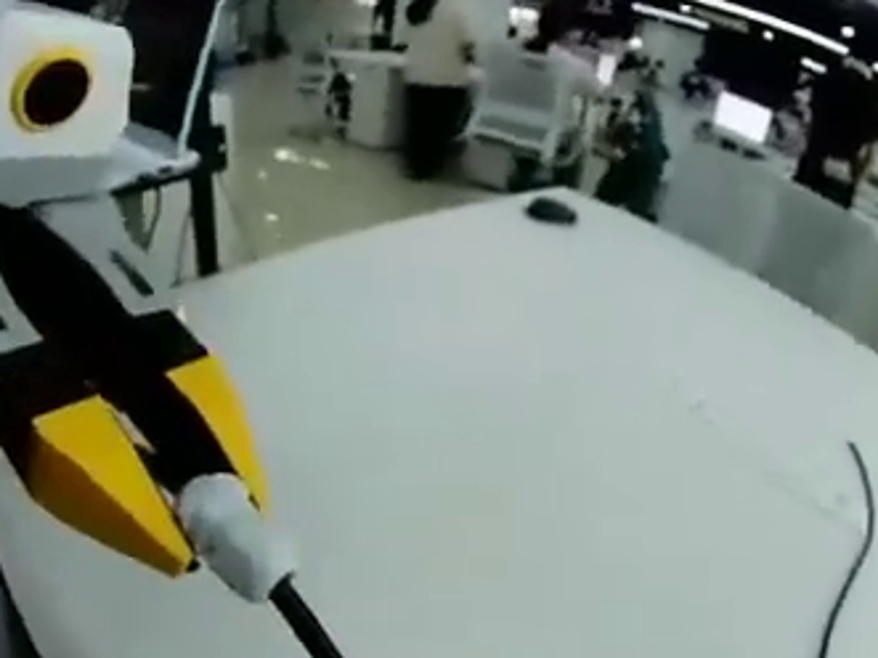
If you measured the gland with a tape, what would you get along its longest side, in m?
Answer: 0.031 m
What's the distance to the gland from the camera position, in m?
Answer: 0.124 m
